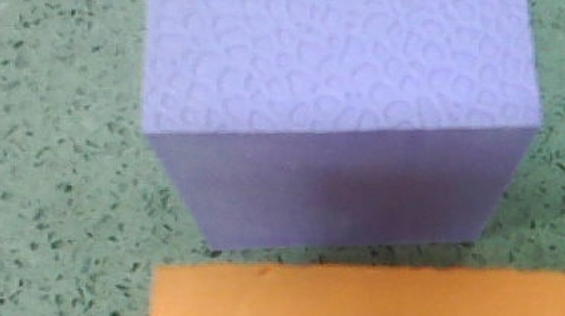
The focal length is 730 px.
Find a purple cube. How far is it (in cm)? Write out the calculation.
Position in the image: (342, 97)
Opposite edges: (144, 74), (536, 74)
Span in pixels = 536 - 144 = 392 px
True span: about 5.9 cm
Distance from the camera = focal length * true span / span in pixels = 730 * 5.9 / 392 = 11.0 cm
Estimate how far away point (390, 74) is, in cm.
11.2
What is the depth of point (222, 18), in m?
0.11
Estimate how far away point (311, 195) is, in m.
0.13
